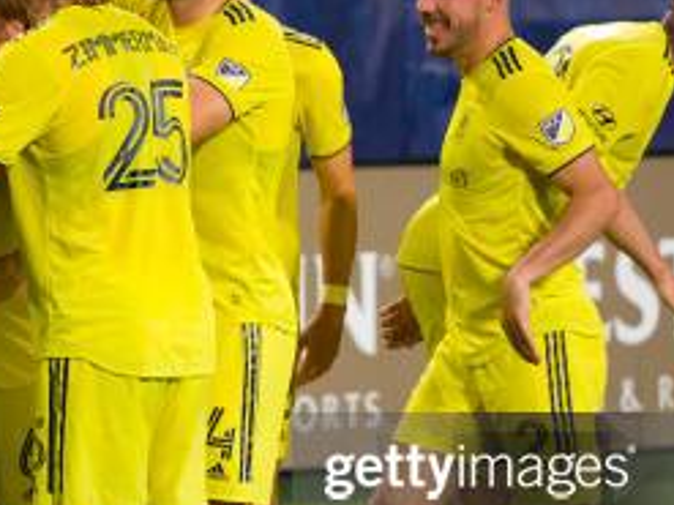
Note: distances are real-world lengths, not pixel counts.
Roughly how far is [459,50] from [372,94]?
1365 cm

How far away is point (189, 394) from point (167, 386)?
0.13 metres

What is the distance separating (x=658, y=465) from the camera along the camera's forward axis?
3030 cm

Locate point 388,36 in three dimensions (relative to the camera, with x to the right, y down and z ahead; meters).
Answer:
(0.24, -1.00, 31.08)

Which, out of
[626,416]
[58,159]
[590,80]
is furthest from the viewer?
[626,416]

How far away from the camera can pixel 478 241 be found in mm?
17410

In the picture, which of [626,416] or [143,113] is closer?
[143,113]

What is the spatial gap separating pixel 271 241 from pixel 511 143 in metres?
0.67

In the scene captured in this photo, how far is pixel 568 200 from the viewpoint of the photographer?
1687 centimetres

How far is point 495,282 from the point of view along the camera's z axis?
17.3 meters

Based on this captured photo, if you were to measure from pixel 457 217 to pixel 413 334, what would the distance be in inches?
72.4

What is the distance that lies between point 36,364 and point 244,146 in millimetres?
814

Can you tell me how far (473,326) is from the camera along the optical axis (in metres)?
17.5

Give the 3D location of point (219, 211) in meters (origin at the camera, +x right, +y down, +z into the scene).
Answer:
(-0.29, -0.10, 16.61)

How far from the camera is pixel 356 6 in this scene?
3092cm

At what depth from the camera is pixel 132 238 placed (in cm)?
1524

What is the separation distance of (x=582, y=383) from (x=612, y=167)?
1.15 m

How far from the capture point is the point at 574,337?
56.7ft

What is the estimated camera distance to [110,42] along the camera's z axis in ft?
49.9

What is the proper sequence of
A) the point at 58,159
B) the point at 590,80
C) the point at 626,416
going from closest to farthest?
the point at 58,159 < the point at 590,80 < the point at 626,416

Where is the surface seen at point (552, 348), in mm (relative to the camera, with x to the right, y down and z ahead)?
(555, 246, 17225)

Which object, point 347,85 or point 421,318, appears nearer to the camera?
point 421,318

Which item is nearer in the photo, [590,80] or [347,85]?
[590,80]
